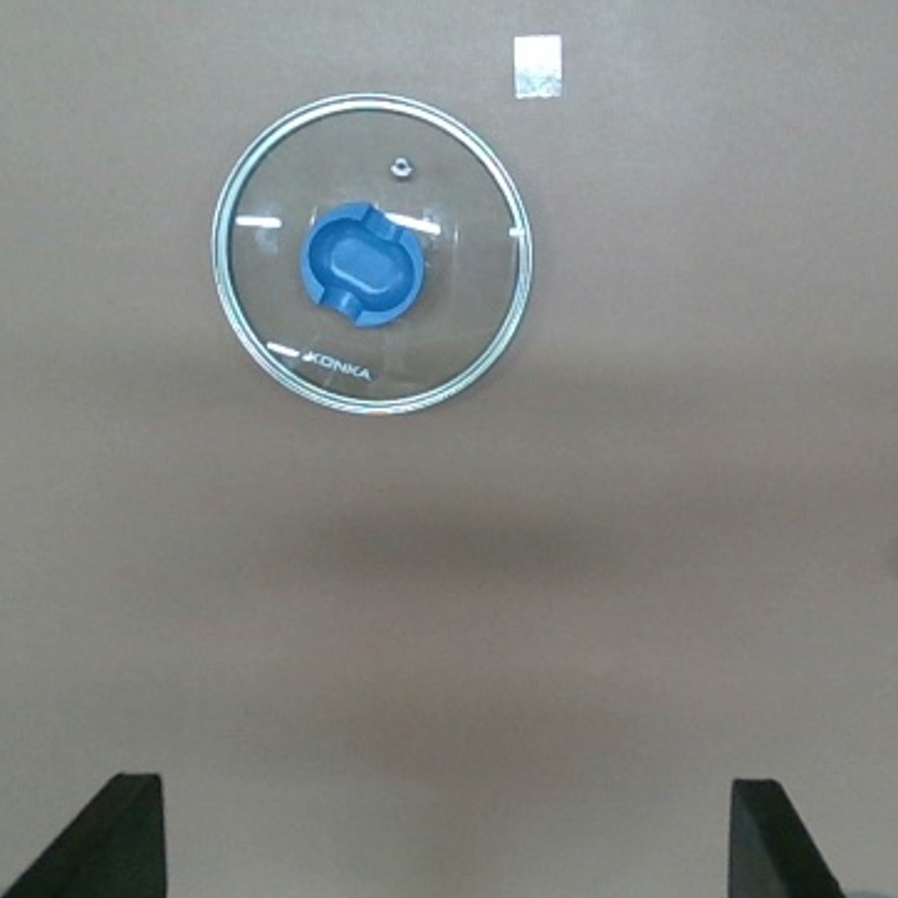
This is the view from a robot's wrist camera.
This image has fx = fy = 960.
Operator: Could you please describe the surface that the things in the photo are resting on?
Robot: They are on a plain, smooth, grey-brown surface.
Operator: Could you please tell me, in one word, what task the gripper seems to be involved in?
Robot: Grasping
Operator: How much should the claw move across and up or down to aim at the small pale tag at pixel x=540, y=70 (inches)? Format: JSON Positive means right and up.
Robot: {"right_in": 1.0, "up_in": 8.8}
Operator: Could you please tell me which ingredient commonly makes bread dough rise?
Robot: Yeast
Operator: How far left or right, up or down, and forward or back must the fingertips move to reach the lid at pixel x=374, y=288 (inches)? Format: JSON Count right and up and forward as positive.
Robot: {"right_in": -2.3, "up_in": 4.2, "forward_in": 12.7}
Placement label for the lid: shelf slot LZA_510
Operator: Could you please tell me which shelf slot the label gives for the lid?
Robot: The label gives shelf slot LZA_510.
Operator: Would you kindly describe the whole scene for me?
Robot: A round, clear lid with a blue knob and the word KONKA printed on it lies on a plain grey-brown surface. A small, pale, shiny rectangle is near it, towards the top of the view. Two dark gripper fingers reach in from the bottom corners.
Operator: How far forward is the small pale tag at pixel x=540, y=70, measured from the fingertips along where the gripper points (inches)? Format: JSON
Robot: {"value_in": 14.3}
